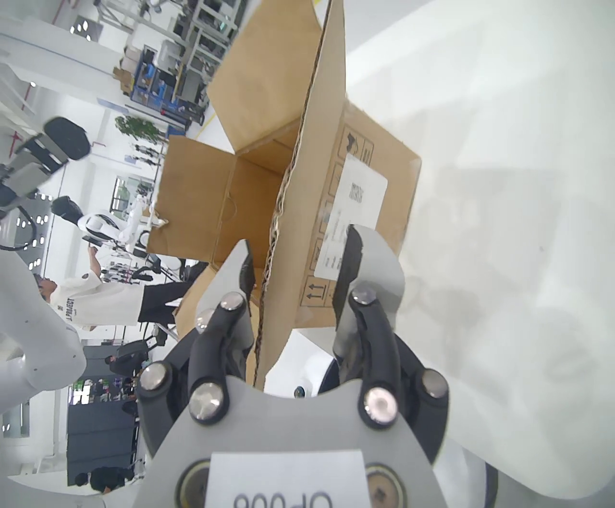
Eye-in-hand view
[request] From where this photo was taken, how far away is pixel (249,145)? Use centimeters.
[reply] 41.0 cm, roughly.
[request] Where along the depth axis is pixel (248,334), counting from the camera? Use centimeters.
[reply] Close to 8.9 cm.
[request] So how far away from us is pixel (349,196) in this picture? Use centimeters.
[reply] Maybe 22.9 cm.
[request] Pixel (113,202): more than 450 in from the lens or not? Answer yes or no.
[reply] no
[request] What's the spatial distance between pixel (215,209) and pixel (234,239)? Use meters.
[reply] Roughly 0.074 m in a straight line.
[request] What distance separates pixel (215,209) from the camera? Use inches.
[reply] Maybe 18.9 in.
